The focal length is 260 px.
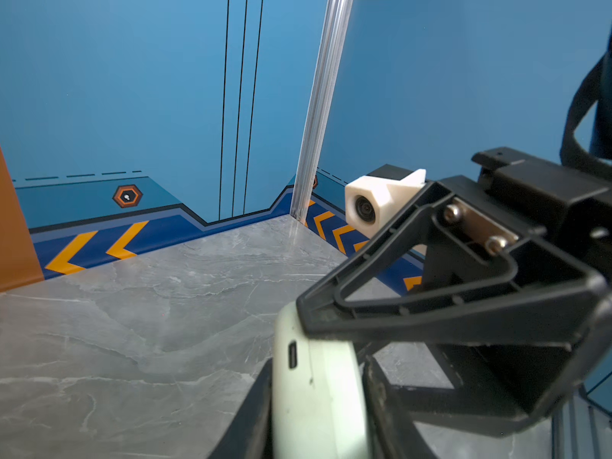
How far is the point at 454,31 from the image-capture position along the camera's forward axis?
0.466 metres

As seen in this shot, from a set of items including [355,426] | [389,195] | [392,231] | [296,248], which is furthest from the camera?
[296,248]

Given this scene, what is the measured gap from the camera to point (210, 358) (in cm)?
39.4

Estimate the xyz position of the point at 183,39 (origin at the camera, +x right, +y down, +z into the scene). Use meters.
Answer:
(-0.210, -0.307, 0.450)

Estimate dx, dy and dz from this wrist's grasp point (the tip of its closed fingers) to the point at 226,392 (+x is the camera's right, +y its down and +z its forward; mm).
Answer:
(-111, 157, 265)

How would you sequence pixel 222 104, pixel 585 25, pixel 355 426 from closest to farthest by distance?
pixel 355 426 < pixel 585 25 < pixel 222 104

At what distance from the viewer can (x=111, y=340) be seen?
0.389 meters

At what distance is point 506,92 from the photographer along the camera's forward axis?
1.432 feet

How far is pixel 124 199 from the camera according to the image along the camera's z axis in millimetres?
505

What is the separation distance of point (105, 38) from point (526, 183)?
53.7cm

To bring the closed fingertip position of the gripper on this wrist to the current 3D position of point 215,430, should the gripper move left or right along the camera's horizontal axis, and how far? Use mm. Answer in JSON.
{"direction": "left", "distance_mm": 113}

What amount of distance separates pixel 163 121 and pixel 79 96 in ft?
0.383

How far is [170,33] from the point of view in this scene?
43.5cm

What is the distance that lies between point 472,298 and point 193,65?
1.855 ft

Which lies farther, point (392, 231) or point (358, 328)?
point (392, 231)

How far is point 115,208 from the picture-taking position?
502mm

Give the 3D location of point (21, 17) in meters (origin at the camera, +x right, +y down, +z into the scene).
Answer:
(-0.347, -0.244, 0.331)

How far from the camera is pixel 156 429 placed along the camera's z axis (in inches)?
12.35

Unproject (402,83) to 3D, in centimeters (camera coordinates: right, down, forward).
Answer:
(21.5, -30.3, 55.5)

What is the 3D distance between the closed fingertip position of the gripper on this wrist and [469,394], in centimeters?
6.2

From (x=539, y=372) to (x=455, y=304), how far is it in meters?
0.047

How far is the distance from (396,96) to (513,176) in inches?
22.39

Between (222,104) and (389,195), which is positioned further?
(222,104)

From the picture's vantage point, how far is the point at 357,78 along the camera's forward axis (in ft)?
2.051

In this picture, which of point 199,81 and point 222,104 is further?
point 222,104

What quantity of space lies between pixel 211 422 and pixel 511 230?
0.380m

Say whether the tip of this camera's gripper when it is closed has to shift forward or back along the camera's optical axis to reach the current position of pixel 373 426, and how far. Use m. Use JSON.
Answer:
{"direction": "back", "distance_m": 0.022}
